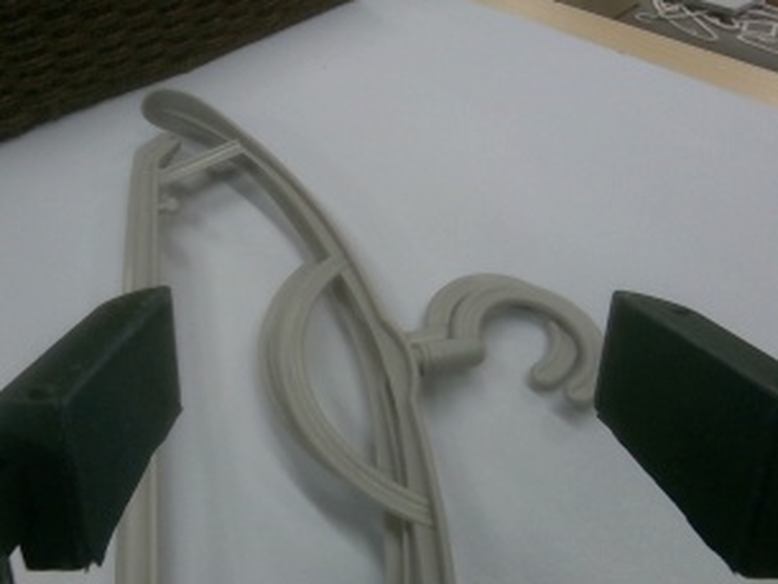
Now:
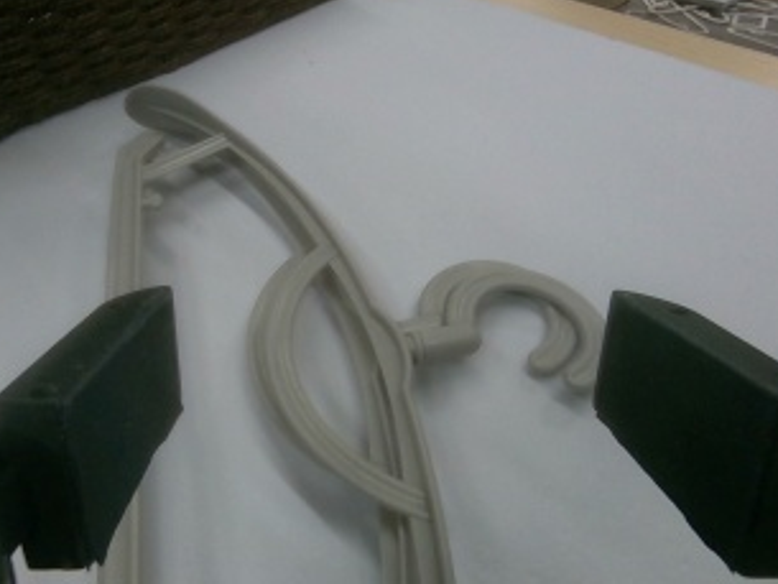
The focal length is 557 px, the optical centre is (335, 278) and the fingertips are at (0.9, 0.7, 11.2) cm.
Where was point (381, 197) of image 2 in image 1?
[391, 207]
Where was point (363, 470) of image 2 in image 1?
[369, 476]
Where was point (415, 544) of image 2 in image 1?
[418, 550]
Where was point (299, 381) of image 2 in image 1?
[310, 387]
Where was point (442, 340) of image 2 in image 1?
[448, 352]
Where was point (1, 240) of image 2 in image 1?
[18, 238]
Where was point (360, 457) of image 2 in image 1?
[367, 464]
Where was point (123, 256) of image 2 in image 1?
[140, 259]
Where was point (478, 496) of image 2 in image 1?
[479, 504]
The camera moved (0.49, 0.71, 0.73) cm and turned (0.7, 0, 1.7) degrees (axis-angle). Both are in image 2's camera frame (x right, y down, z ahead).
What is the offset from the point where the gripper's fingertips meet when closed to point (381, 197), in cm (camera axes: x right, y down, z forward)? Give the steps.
Match in image 1: (391, 207)
Lens distortion: small
Corrected for the turn = (391, 207) rotated by (-0.7, 0, -1.7) degrees = (389, 212)
Disparity in y = 212 - 197 = 15 px
Pixels from centre = 212 - 278 = -66 px
Depth = (focal length × move down - pixels from centre × move ahead) / disparity = (557 × 0.71 - (-66) × 0.73) / 15 = (395.47 - (-48.18)) / 15 = 443.65 / 15 = 29.6 cm
Right of the camera = (x - centre x) × depth / focal length = (381 - 335) × 29.6 / 557 = 2.4 cm
Down from the camera = (y - centre y) × depth / focal length = (197 - 278) × 29.6 / 557 = -4.3 cm
From the fingertips = (right, down, depth) - fingertips = (2.4, -4.3, 29.6) - (0.9, 0.7, 11.2) = (1.5, -5.0, 18.4) cm
Would the fingertips close on that exact spot? no
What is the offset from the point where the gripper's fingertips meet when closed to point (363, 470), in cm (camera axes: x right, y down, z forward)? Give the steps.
Match in image 1: (369, 476)
Lens distortion: small
Corrected for the turn = (369, 476) rotated by (-0.7, 0, -1.7) degrees = (375, 483)
Disparity in y = 483 - 470 = 13 px
Pixels from centre = 483 - 278 = 205 px
Depth = (focal length × move down - pixels from centre × move ahead) / disparity = (557 × 0.71 - 205 × 0.73) / 13 = (395.47 - 149.65) / 13 = 245.82 / 13 = 18.9 cm
Right of the camera = (x - centre x) × depth / focal length = (363 - 335) × 18.9 / 557 = 1.0 cm
Down from the camera = (y - centre y) × depth / focal length = (470 - 278) × 18.9 / 557 = 6.5 cm
From the fingertips = (right, down, depth) - fingertips = (1.0, 6.5, 18.9) - (0.9, 0.7, 11.2) = (0.1, 5.8, 7.7) cm
Would the fingertips close on that exact spot? no
